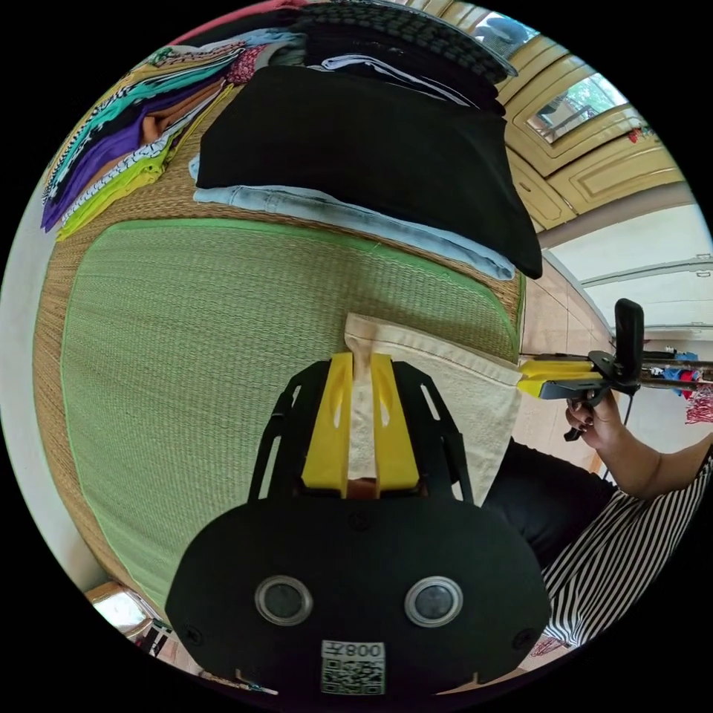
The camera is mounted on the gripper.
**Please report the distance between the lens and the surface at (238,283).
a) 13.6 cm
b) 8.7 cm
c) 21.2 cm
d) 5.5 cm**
c

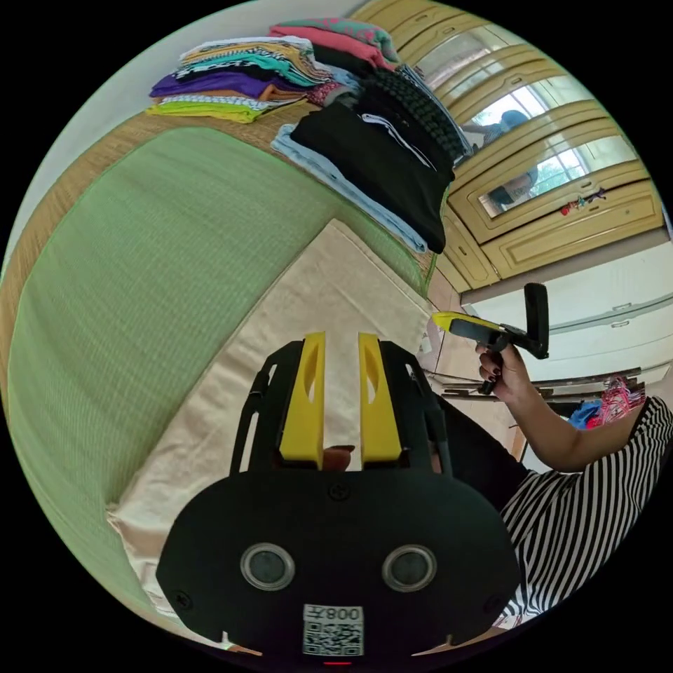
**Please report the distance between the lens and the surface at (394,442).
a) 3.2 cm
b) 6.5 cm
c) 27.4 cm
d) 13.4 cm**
b

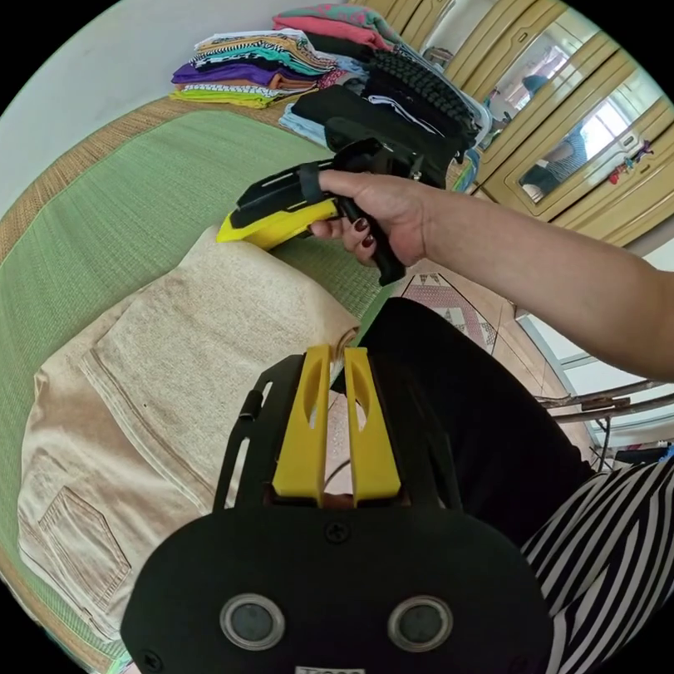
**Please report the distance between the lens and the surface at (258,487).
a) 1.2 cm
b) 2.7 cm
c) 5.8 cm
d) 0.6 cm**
c

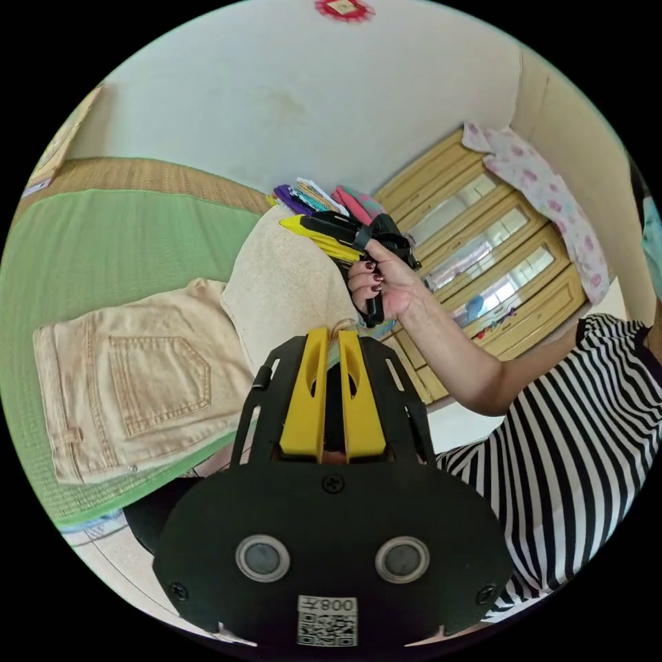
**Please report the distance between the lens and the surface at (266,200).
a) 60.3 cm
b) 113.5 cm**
b

